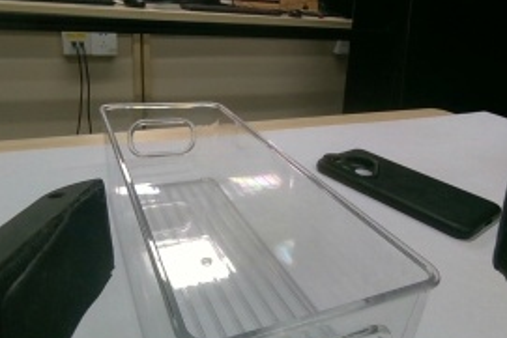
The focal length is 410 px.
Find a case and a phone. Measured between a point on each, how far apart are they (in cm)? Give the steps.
Case: at (279, 286), depth: about 25.1 cm
Phone: at (449, 210), depth: about 34.5 cm
Gap in the image plane: about 15.4 cm
Depth gap = 34.5 - 25.1 = 9.4 cm
Straight-line distance = sqrt(gap in the image plane^2 + depth gap^2) = sqrt(15.4^2 + 9.4^2) = 18.0 cm
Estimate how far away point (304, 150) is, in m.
0.48
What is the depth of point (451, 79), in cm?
161.8
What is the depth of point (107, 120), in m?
0.28
